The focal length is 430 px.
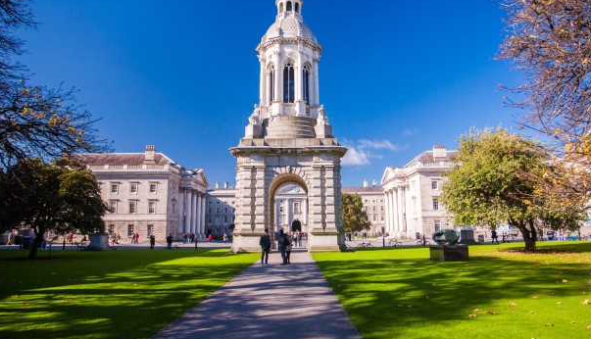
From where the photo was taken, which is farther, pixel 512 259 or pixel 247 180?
pixel 247 180

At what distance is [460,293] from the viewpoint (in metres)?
11.3

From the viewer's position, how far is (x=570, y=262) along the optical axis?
19807 mm

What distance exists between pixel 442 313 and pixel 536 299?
3.04 meters

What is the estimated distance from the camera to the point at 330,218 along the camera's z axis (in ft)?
107

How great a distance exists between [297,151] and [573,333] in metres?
26.9

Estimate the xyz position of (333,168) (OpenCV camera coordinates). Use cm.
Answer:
(300, -13, 3315)

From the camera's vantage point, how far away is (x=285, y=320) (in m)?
8.67

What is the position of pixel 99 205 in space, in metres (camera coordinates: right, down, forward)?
(-13.84, 2.50, 31.24)

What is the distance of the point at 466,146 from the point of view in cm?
3473

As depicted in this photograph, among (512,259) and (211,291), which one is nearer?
(211,291)

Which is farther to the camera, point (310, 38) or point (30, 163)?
point (310, 38)

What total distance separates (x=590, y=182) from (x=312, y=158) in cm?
2408

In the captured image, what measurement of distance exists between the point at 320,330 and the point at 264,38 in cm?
3613

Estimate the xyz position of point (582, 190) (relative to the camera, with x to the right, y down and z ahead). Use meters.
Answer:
(7.16, 0.53, 10.29)

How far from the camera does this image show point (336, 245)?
106 feet

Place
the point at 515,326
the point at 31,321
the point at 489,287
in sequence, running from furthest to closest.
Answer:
1. the point at 489,287
2. the point at 31,321
3. the point at 515,326

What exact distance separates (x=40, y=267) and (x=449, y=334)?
69.4 ft

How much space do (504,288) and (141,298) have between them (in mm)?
9944

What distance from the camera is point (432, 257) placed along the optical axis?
73.6 feet

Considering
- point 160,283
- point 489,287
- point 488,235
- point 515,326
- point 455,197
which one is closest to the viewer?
point 515,326

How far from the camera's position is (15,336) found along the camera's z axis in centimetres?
761

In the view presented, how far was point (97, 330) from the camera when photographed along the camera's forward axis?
7.96 metres
